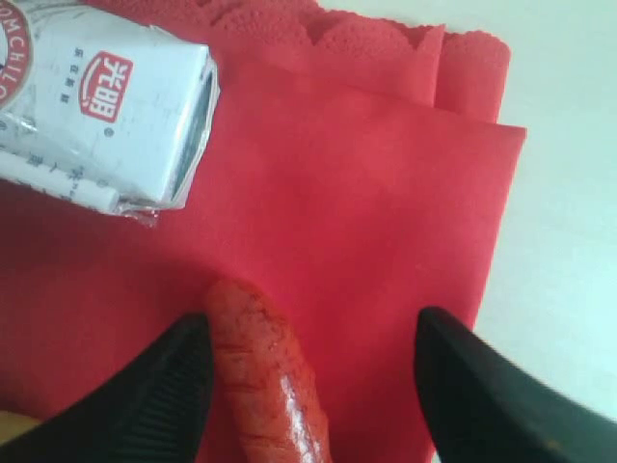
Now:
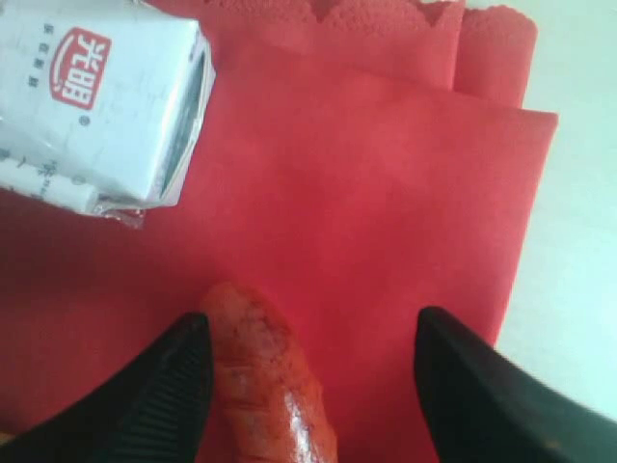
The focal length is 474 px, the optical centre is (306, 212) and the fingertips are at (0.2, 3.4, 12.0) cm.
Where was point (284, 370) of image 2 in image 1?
[281, 357]
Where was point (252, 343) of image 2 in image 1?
[251, 332]
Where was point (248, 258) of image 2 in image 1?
[249, 255]
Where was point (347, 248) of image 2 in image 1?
[339, 247]
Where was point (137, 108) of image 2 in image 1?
[153, 121]
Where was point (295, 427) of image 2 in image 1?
[290, 408]
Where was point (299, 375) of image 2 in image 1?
[294, 361]
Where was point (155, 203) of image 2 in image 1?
[168, 204]
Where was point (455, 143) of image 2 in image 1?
[435, 153]
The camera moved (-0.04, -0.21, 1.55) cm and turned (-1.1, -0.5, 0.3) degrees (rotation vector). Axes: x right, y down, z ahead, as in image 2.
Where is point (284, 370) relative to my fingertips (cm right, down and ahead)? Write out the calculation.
Same point in image 1: (281, 357)
Lens distortion: small
Without the rotation = (281, 357) rotated by (1.1, 0.5, -0.3) degrees = (286, 347)
Disparity in y = 347 - 370 = -23 px
Pixels from centre = 347 - 212 = 135 px
Depth = (focal length * move down - pixels from centre * move ahead) / disparity = (474 * (-0.21) - 135 * 1.55) / (-23) = (-99.54 - 209.25) / (-23) = -308.79 / (-23) = 13.4 cm
Right of the camera = (x - centre x) * depth / focal length = (284 - 306) * 13.4 / 474 = -0.6 cm
Down from the camera = (y - centre y) * depth / focal length = (370 - 212) * 13.4 / 474 = 4.5 cm
Offset = (right, down, depth) - fingertips = (-0.6, 4.5, 13.4) - (0.2, 3.4, 12.0) = (-0.8, 1.1, 1.4) cm
Between the fingers? maybe
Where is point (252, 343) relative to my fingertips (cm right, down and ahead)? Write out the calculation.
Same point in image 1: (251, 332)
Lens distortion: small
Without the rotation = (251, 332) rotated by (1.1, 0.5, -0.3) degrees = (256, 323)
Disparity in y = 323 - 343 = -20 px
Pixels from centre = 323 - 212 = 111 px
Depth = (focal length * move down - pixels from centre * move ahead) / disparity = (474 * (-0.21) - 111 * 1.55) / (-20) = (-99.54 - 172.05) / (-20) = -271.59 / (-20) = 13.6 cm
Right of the camera = (x - centre x) * depth / focal length = (252 - 306) * 13.6 / 474 = -1.5 cm
Down from the camera = (y - centre y) * depth / focal length = (343 - 212) * 13.6 / 474 = 3.8 cm
Offset = (right, down, depth) - fingertips = (-1.5, 3.8, 13.6) - (0.2, 3.4, 12.0) = (-1.7, 0.4, 1.6) cm
Between the fingers? maybe
